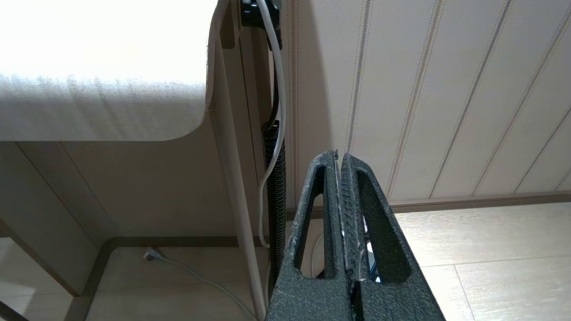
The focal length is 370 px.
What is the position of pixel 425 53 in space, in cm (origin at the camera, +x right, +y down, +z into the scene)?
(27.6, -21.2, 72.8)

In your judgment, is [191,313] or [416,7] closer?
[416,7]

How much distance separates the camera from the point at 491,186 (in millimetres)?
1086

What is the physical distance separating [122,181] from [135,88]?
0.681m

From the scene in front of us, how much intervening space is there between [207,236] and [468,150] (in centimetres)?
71.5

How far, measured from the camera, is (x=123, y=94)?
23.3 centimetres

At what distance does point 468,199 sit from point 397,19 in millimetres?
698

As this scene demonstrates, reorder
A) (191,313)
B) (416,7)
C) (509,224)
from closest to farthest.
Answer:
(416,7), (191,313), (509,224)

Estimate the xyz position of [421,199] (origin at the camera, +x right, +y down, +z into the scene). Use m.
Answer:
(0.421, 0.120, 1.129)

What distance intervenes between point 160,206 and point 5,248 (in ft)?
1.400

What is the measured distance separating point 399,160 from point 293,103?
35.1 cm

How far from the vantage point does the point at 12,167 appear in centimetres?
70.0

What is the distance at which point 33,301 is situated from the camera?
0.861 meters

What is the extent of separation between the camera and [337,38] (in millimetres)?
697

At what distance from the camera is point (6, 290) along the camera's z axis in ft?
2.888

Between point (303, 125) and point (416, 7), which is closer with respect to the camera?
point (416, 7)

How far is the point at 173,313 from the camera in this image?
828 millimetres

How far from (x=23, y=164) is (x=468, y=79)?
90.3 cm

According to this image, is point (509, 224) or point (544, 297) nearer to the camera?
point (544, 297)

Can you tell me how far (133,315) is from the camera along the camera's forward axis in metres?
0.831

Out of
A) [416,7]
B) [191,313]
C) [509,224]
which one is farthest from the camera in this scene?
[509,224]

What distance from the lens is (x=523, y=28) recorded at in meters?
0.685

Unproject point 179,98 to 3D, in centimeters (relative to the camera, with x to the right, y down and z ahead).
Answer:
(-6.4, -3.8, 23.2)
